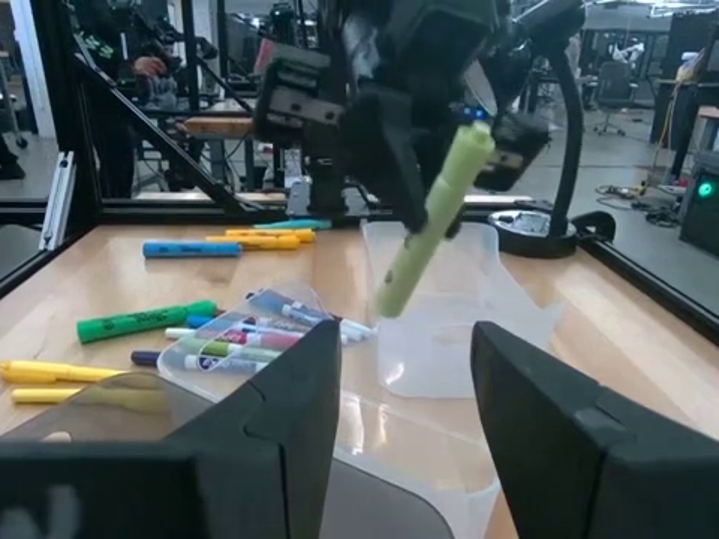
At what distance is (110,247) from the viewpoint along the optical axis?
0.663 metres

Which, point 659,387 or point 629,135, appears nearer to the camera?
point 659,387

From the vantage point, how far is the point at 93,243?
26.76 inches

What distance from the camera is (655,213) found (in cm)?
351.1

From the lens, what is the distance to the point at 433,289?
1.837ft

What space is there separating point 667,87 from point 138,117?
4571 millimetres

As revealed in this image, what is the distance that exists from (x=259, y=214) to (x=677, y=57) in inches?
173.35

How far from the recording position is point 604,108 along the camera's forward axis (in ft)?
15.392

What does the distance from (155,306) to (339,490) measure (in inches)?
14.15

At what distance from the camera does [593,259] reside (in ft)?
2.183

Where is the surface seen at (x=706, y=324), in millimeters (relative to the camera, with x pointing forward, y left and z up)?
(484, -347, -55)

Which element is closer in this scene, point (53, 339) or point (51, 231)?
point (53, 339)

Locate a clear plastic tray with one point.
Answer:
[454,337]

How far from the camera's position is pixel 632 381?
0.412 meters

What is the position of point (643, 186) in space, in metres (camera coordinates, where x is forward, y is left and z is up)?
(3.848, -2.257, 0.661)

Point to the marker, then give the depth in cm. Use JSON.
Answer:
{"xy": [430, 225], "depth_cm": 24.5}

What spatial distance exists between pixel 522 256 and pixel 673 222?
340.6 cm

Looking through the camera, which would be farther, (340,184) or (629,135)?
(629,135)

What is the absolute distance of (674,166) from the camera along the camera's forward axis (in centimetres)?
386.8
